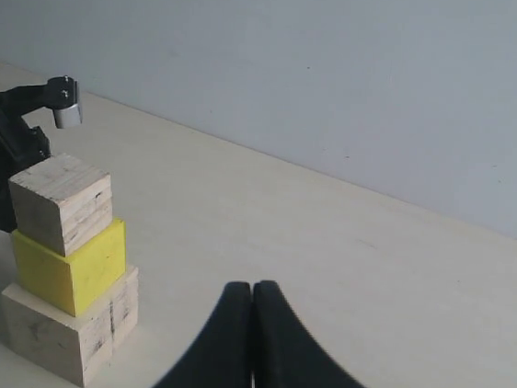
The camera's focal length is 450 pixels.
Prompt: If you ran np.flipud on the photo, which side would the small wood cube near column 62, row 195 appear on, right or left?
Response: Left.

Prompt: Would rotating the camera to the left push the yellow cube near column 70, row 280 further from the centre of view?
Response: No.

